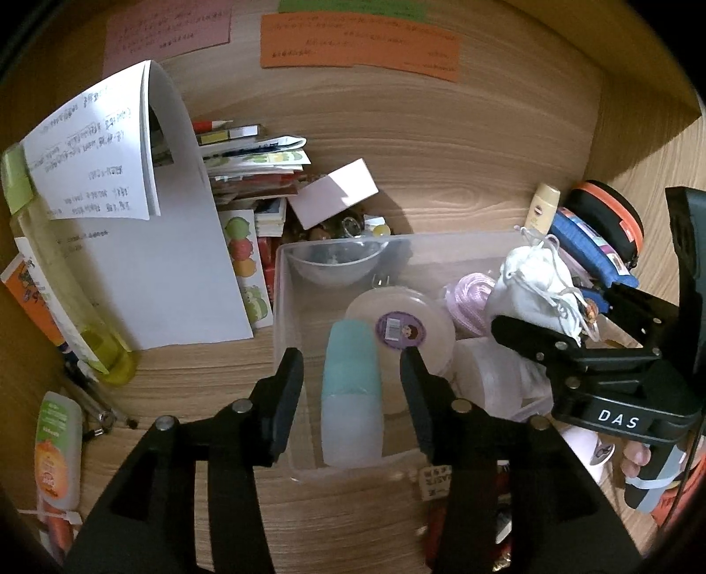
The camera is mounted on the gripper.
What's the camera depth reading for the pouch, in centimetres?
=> 12.8 cm.
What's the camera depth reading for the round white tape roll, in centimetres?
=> 15.1 cm.
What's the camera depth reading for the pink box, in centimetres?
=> 21.4 cm.
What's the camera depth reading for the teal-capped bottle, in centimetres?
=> 10.1 cm.
